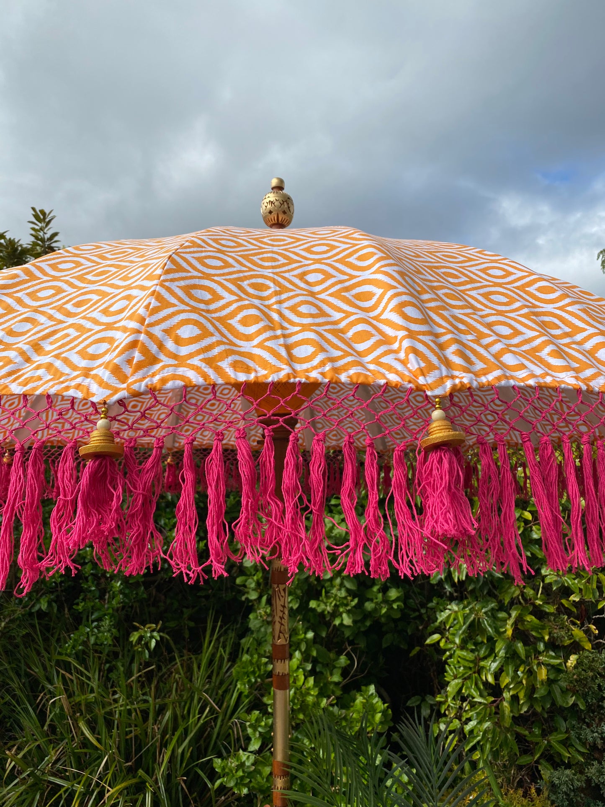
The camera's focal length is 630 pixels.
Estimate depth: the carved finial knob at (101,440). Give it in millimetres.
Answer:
777 millimetres
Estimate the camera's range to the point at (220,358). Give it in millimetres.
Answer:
769 millimetres
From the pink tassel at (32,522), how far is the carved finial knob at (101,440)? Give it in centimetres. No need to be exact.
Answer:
17 centimetres
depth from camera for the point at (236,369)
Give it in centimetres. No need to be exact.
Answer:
76 centimetres
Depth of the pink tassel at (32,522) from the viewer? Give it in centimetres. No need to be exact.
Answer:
84 centimetres
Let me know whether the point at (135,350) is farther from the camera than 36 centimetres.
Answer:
yes
